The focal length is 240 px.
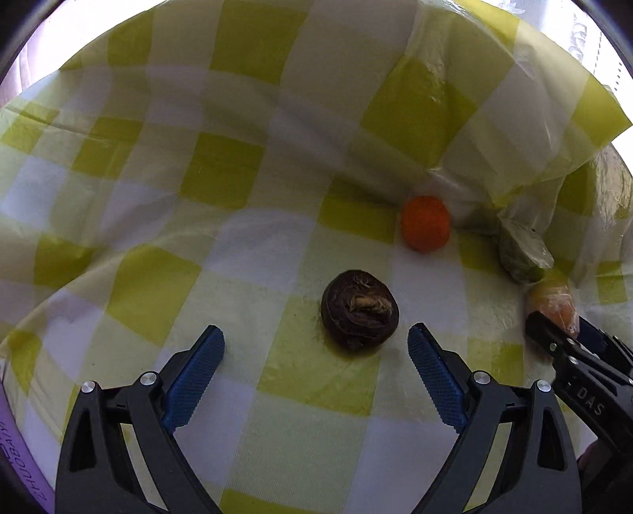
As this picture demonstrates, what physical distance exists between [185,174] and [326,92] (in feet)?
0.400

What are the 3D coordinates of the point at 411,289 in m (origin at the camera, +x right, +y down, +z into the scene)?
(0.059, 0.017, 0.146)

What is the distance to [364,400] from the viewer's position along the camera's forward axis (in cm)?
10.6

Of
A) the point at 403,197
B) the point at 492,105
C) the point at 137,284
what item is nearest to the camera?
the point at 492,105

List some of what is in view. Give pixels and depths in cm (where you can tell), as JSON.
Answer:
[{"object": "dark brown round fruit", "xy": [360, 308], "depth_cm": 11.2}, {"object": "purple band", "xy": [23, 454]}, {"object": "yellow-and-white checked cloth", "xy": [237, 276], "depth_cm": 14.0}]

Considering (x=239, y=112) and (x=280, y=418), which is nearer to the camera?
(x=280, y=418)

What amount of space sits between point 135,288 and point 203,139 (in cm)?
12.1

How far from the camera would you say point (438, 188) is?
5.83 inches

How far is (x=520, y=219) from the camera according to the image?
0.163 m

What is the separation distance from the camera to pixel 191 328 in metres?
0.118

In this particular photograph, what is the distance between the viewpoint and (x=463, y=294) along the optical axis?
14.7 cm

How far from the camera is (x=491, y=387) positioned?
0.192ft

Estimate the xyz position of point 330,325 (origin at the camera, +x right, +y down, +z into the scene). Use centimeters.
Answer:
(0.6, 3.0, 11.3)

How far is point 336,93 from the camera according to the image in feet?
0.390

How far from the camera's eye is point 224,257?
14.6 centimetres

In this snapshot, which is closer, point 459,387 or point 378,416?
point 459,387

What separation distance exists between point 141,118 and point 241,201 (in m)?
0.123

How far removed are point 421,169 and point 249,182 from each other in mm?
124
